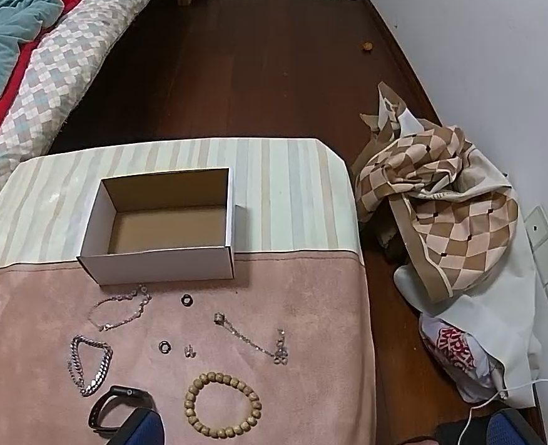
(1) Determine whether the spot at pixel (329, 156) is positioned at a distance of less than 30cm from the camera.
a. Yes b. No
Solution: b. No
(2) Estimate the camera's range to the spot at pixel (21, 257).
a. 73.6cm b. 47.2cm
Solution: b. 47.2cm
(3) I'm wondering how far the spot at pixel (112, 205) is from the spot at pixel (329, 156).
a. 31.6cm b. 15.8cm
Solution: a. 31.6cm
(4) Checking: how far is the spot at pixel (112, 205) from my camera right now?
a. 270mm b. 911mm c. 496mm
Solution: c. 496mm
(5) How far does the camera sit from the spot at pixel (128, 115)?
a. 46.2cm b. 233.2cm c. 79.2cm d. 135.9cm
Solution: d. 135.9cm
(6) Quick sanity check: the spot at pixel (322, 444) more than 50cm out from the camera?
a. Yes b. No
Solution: b. No
